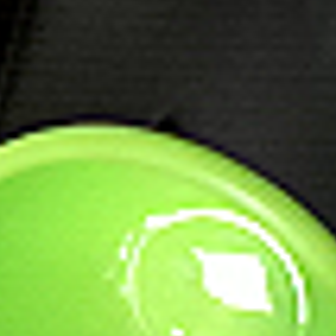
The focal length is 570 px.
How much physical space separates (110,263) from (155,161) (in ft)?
0.16

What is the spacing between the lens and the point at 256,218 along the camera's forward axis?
12.5 centimetres

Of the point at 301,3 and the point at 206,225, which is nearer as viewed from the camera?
the point at 206,225

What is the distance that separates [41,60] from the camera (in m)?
0.60

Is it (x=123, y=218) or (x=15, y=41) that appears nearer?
(x=123, y=218)

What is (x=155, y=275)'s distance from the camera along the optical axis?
0.17 meters

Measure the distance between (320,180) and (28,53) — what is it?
1.112 feet

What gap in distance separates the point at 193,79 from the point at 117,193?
34.0 centimetres

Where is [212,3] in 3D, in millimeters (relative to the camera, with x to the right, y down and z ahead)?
(38, -140, 488)

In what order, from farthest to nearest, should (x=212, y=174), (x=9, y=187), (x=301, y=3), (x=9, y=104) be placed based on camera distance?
(x=9, y=104), (x=301, y=3), (x=9, y=187), (x=212, y=174)

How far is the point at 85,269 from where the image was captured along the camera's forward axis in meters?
0.17

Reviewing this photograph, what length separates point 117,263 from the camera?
169 millimetres

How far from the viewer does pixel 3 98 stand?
23.81 inches

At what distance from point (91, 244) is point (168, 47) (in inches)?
14.00

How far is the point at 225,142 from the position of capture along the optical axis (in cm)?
45.9

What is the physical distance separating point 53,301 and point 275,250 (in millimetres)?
67

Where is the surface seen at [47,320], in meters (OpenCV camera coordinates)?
(-0.032, 0.042, 0.169)

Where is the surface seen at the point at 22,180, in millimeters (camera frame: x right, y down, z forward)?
(-34, 3, 150)

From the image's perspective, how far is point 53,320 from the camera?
16.9 centimetres

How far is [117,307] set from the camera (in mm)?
172

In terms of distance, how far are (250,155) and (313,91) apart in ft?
0.23

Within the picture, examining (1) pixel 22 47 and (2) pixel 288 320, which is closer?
(2) pixel 288 320

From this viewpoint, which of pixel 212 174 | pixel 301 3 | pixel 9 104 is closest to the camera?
pixel 212 174
